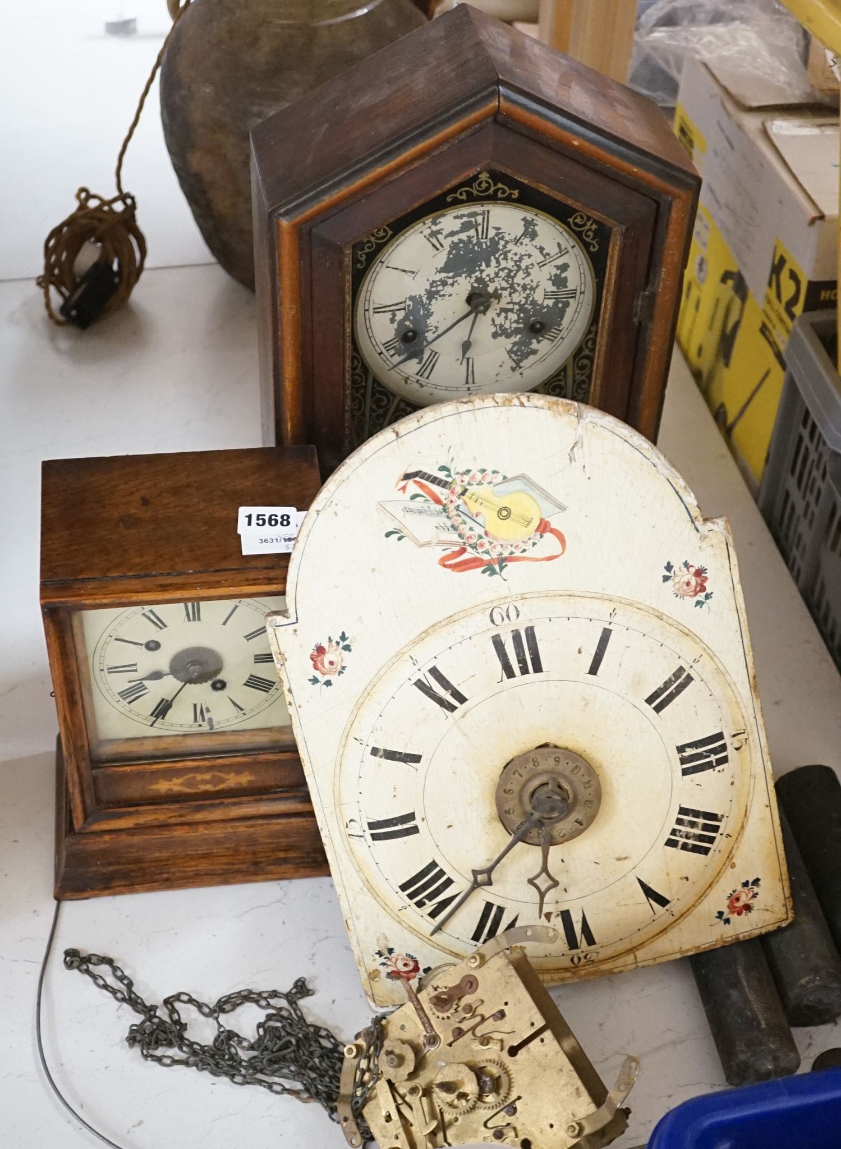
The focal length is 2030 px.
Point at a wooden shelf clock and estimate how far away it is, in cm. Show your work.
Position in the image: (169, 675)
Opposite edges: (159, 458), (183, 885)
Span in pixels = √((183 − 159)² + (885 − 458)²) = 428 px
Actual span ≈ 28.5 cm
Depth = focal length × actual span / span in pixels = 2030 × 28.5 / 428 = 135.2 cm
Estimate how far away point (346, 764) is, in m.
1.279
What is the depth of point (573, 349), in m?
1.406
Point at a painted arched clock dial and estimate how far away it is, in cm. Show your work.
Position in the image: (526, 697)
Opposite edges: (435, 407), (614, 968)
Span in pixels = √((614 − 435)² + (968 − 407)²) = 589 px
Actual span ≈ 36.9 cm
Depth = focal length × actual span / span in pixels = 2030 × 36.9 / 589 = 127.2 cm
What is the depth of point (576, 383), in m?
1.422
